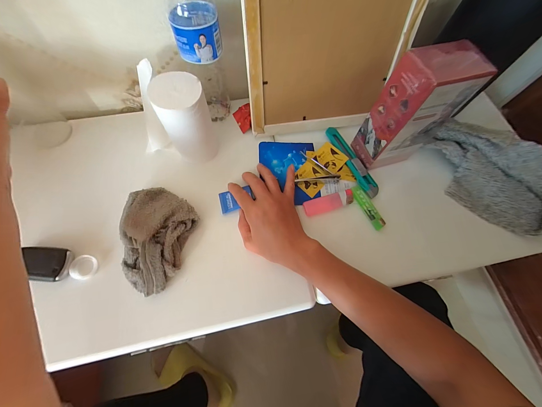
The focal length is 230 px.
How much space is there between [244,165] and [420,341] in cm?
33.8

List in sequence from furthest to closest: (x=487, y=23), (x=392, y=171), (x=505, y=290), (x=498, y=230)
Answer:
(x=505, y=290)
(x=392, y=171)
(x=498, y=230)
(x=487, y=23)

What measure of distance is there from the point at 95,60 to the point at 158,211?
27.7cm

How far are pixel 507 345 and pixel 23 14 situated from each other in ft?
4.119

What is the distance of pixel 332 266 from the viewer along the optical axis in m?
0.288

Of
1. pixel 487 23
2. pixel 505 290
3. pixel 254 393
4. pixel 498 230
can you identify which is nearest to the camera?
pixel 487 23

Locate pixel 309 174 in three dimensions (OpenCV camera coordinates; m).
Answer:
(0.064, -0.049, 0.386)

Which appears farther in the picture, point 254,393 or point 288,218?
point 254,393

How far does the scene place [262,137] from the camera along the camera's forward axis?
0.414m

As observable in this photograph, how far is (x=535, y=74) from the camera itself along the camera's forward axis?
1.643 ft

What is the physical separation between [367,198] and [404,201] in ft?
0.628

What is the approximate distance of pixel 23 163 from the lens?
0.358m

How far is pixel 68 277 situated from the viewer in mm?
311

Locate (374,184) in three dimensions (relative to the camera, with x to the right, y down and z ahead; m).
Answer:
(0.174, -0.032, 0.383)

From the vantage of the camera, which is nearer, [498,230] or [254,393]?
[498,230]

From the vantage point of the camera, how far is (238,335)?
3.782 feet

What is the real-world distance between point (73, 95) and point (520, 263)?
3.487ft

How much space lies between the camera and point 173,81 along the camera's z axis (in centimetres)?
30.5

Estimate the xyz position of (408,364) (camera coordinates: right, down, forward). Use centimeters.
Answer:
(16.9, 19.7, 28.2)

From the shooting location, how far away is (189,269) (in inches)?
12.83

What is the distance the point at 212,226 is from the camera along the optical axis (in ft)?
1.156

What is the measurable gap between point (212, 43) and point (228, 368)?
126.6 centimetres

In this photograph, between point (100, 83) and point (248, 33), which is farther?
point (100, 83)
